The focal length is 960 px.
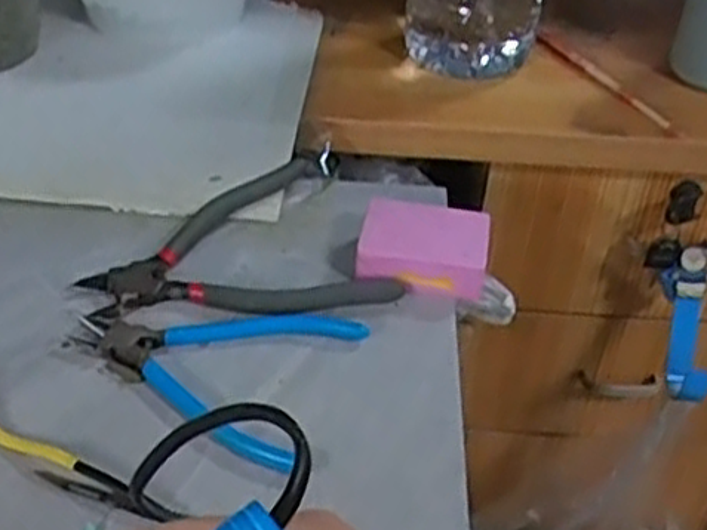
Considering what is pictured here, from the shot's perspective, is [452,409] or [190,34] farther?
[190,34]

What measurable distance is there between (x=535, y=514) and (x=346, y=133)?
1.391 ft

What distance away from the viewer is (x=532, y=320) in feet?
2.780

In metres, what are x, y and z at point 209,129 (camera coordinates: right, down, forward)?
(-0.103, -0.097, 0.688)

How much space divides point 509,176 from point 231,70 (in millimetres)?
233

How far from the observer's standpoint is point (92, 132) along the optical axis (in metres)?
0.666

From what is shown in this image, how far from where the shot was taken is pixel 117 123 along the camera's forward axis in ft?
2.226

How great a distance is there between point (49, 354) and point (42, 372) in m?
0.013

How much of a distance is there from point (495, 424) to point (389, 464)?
484mm

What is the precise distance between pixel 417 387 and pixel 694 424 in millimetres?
522

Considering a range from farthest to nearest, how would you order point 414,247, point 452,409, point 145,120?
point 145,120 > point 414,247 > point 452,409

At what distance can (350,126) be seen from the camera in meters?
0.709

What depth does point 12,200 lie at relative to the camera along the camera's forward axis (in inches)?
24.30

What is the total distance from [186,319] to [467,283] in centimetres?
15.9

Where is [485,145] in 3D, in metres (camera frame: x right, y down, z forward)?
(0.099, -0.089, 0.719)

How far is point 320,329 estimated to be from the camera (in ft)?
1.723

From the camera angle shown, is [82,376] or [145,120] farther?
[145,120]

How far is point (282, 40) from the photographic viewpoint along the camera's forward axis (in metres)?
0.790

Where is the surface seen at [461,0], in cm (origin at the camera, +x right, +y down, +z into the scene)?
(8.5, -20.8, 75.7)

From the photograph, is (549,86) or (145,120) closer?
(145,120)

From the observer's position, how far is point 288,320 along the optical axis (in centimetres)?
52.9

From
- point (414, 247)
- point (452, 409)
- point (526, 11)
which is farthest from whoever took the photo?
point (526, 11)

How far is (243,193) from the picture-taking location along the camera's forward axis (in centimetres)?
62.7
